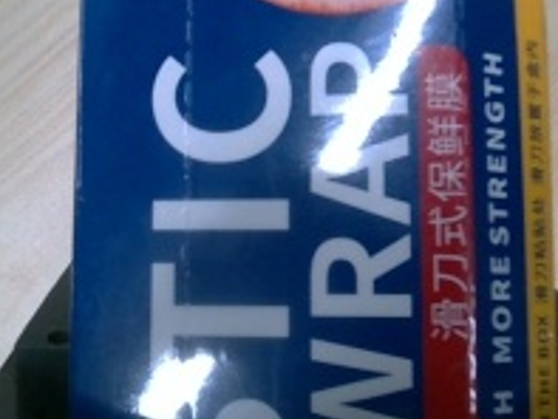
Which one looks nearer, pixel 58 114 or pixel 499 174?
pixel 499 174

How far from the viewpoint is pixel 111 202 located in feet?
0.225

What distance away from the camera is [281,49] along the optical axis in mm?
71

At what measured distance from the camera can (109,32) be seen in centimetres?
7.1

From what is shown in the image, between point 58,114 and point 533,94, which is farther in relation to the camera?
point 58,114

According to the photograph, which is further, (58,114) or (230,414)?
(58,114)

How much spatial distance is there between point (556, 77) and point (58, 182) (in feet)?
0.647

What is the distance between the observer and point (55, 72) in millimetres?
215

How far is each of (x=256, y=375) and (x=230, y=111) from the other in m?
0.030

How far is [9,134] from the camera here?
0.687ft

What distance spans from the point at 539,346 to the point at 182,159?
0.045m

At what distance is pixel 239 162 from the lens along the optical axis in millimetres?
70

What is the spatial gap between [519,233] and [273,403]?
34 mm

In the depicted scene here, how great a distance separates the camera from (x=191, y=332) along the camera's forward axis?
67 millimetres

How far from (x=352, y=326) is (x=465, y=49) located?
0.112 feet

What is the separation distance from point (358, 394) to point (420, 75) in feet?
0.120

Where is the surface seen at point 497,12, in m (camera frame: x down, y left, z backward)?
(-0.023, -0.025, -0.074)

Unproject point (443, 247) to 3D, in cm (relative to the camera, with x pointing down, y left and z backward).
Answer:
(0.4, -1.8, -7.0)

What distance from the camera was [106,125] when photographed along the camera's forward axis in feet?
0.228

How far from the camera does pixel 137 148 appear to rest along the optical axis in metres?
0.069

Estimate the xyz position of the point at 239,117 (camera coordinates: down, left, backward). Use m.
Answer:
(-0.010, 0.005, -0.070)
